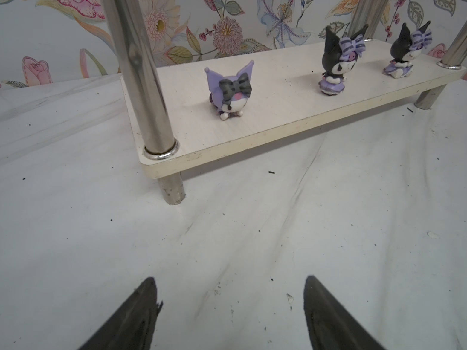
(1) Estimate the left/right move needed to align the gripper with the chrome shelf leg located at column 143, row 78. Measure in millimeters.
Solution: Left: 55 millimeters.
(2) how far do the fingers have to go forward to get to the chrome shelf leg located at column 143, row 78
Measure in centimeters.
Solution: Roughly 8.2 centimeters.
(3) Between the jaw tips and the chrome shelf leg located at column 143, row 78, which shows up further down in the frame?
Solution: The jaw tips.
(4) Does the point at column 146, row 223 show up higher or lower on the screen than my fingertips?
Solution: Higher.
